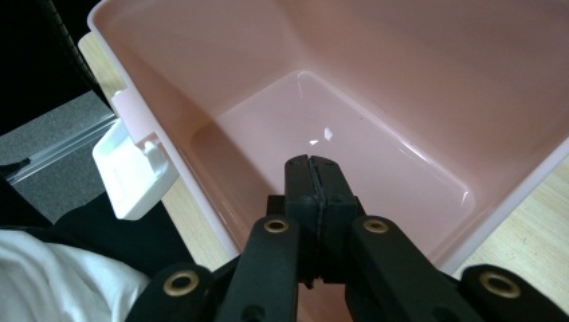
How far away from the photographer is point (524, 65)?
5.31 inches

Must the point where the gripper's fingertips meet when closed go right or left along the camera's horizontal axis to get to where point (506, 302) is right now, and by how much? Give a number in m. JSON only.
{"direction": "right", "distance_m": 0.030}

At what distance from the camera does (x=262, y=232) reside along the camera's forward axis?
69 mm

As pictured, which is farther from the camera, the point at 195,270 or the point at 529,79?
the point at 529,79

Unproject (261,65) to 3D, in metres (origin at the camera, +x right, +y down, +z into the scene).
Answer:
(-0.021, -0.090, 0.270)

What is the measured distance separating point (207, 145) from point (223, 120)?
0.031 m

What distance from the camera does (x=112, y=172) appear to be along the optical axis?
0.422 feet

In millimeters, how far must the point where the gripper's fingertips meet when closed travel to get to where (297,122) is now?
158

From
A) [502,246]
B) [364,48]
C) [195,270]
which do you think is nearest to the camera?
[195,270]

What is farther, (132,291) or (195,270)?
(132,291)

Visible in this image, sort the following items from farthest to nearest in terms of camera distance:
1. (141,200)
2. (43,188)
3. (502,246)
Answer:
(43,188), (502,246), (141,200)

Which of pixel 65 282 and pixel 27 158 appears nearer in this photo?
pixel 65 282

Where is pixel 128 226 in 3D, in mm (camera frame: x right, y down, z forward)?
(-165, 69, 308)

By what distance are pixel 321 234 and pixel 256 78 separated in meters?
0.224

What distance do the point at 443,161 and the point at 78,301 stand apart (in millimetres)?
302

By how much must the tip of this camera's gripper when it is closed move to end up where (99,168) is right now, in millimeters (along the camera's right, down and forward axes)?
(-93, -5, 20)

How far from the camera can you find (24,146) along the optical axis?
44.86 inches

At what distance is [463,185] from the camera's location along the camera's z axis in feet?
0.691

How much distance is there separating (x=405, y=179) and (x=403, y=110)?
0.053 meters

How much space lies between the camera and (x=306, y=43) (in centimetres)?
27.2

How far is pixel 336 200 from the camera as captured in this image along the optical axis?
0.264 feet

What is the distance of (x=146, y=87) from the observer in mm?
212

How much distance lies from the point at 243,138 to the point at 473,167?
18.0cm

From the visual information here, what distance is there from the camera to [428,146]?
0.223 metres

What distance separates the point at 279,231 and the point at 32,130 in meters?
1.522

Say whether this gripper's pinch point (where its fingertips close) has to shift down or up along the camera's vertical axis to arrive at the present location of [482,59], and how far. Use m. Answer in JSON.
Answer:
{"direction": "up", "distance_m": 0.061}

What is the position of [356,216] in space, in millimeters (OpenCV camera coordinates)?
(20, 15, 78)
